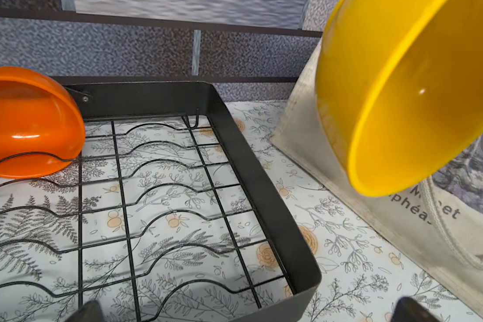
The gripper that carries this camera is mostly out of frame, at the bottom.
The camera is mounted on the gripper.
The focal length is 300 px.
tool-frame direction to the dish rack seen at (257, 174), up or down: down
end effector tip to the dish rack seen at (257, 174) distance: 0.20 metres
